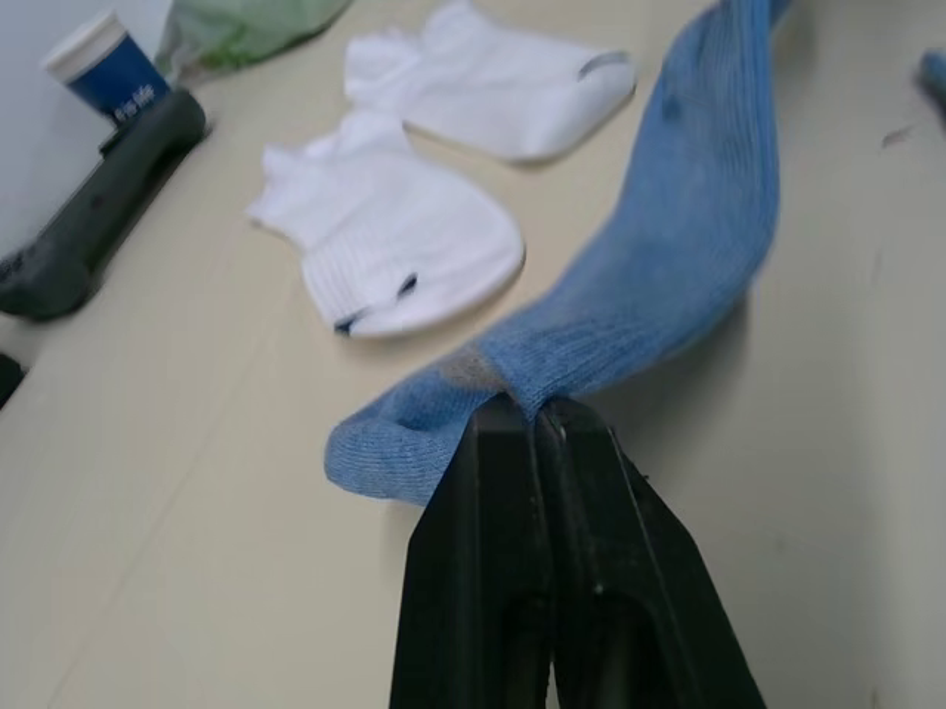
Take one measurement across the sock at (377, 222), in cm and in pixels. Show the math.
True span ≈ 8.3 cm
Endpoints: (304, 275), (450, 170)
Span in pixels = sqrt((450 - 304)^2 + (275 - 170)^2) = 180 px
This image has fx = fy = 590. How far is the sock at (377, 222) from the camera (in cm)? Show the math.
Depth = focal length * true span / span in pixels = 590 * 8.3 / 180 = 27.2 cm
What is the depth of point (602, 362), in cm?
10.1
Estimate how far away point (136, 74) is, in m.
0.52
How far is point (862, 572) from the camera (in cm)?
11.2
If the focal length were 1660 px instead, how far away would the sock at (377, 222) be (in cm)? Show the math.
Depth = focal length * true span / span in pixels = 1660 * 8.3 / 180 = 76.5 cm
